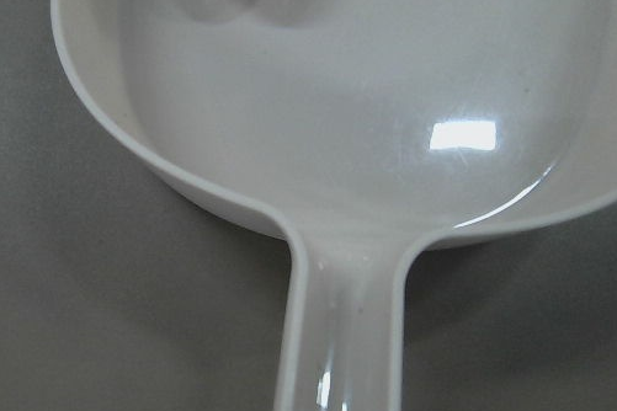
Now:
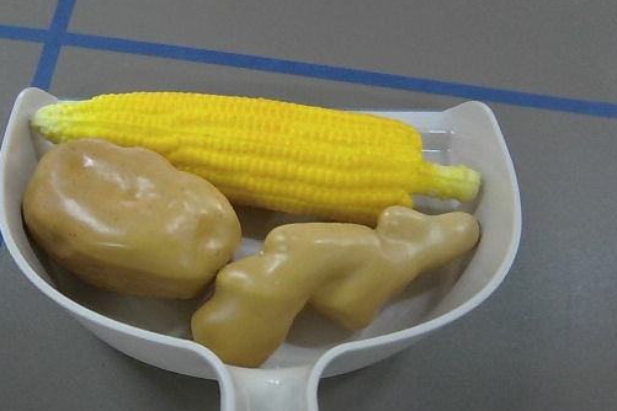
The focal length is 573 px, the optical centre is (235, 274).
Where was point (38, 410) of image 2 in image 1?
[27, 298]
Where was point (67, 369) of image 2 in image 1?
[55, 253]
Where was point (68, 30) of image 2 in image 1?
out of view
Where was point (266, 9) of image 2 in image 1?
out of view
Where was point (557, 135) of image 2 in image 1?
out of view
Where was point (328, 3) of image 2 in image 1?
out of view
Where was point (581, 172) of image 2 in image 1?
out of view
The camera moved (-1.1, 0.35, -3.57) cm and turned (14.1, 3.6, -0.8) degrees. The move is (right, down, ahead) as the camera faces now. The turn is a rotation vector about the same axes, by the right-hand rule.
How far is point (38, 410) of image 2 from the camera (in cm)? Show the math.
Match in image 1: (27, 298)
Lens distortion: small
With the camera's turn undone = (27, 298) rotated by (-14.1, -3.6, 0.8) degrees = (-26, 443)
Parallax in x = -26 - 38 = -64 px
Pixels from centre = -26 - 235 = -261 px
Depth = (focal length × move right - pixels from centre × move ahead) / parallax = (573 × (-1.1) - (-261) × (-3.57)) / (-64) = (-630.3 - 931.77) / (-64) = -1562.07 / (-64) = 24.4 cm
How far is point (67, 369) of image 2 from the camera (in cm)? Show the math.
Match in image 1: (55, 253)
Lens distortion: small
With the camera's turn undone = (55, 253) rotated by (-14.1, -3.6, 0.8) degrees = (9, 394)
Parallax in x = 9 - 67 = -58 px
Pixels from centre = 9 - 235 = -226 px
Depth = (focal length × move right - pixels from centre × move ahead) / parallax = (573 × (-1.1) - (-226) × (-3.57)) / (-58) = (-630.3 - 806.82) / (-58) = -1437.12 / (-58) = 24.8 cm
